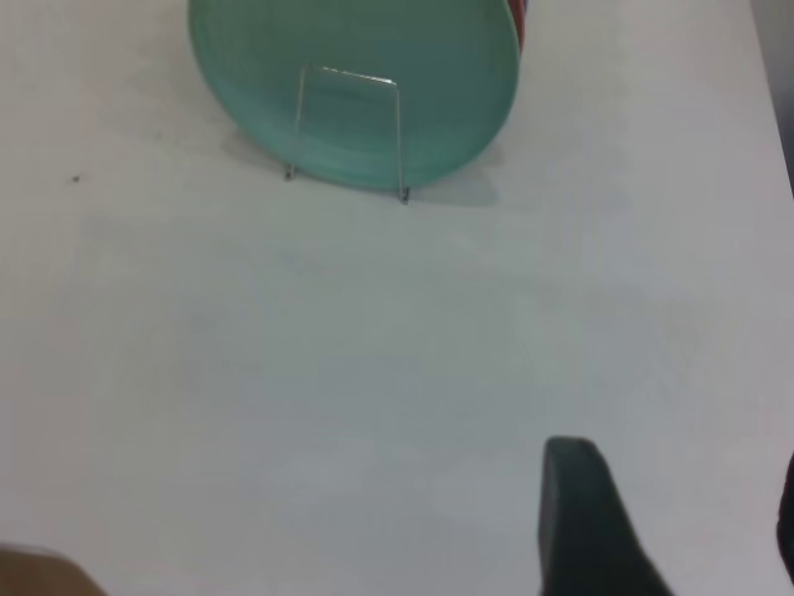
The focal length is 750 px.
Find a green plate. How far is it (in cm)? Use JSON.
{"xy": [359, 26], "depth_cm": 49.5}
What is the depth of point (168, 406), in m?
0.446
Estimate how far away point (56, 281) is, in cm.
48.3
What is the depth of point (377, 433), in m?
0.449
